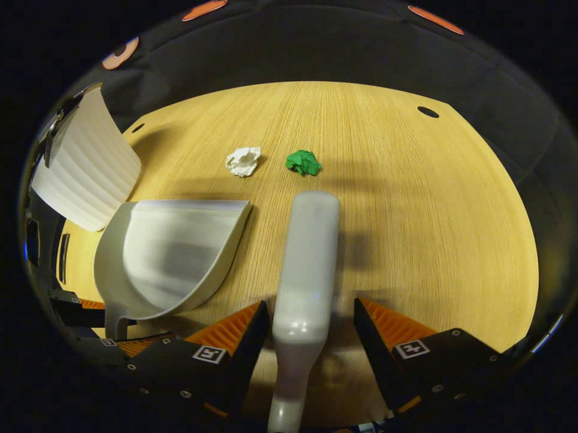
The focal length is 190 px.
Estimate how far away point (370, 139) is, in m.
0.238
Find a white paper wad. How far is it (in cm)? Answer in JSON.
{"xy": [242, 160], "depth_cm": 20.1}
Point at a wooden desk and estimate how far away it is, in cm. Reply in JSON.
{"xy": [428, 210], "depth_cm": 18.2}
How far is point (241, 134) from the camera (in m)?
0.258
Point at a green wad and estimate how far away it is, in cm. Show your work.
Pixel: (303, 162)
Opposite edges: (286, 157), (321, 168)
Apparent size = √((321 − 286)² + (168 − 157)²) = 37 px
True size ≈ 4.1 cm
Distance = focal length × true size / apparent size = 190 × 4.1 / 37 = 21.1 cm
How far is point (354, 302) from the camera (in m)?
0.137
